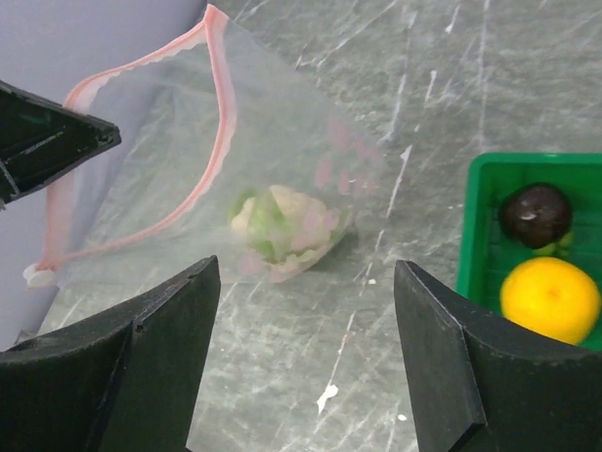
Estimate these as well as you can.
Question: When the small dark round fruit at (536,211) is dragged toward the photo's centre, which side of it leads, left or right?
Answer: Left

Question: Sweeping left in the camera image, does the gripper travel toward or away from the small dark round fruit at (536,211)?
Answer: Away from

